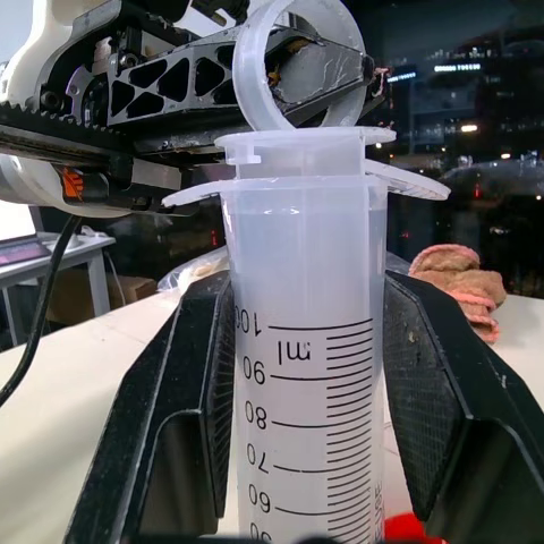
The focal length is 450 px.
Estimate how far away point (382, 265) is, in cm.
8.9
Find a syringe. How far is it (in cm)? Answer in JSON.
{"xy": [302, 374], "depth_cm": 8.7}
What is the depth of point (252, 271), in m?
0.087
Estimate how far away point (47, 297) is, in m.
0.230
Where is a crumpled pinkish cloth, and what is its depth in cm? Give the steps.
Pixel: (460, 278)
Edge pixels: (425, 249), (495, 310)
Apparent span = √((495 − 425)² + (310 − 249)²) = 93 px
Real span ≈ 11.2 cm
Distance from the camera = focal length × real span ÷ apparent span = 450 × 11.2 ÷ 93 = 54.2 cm
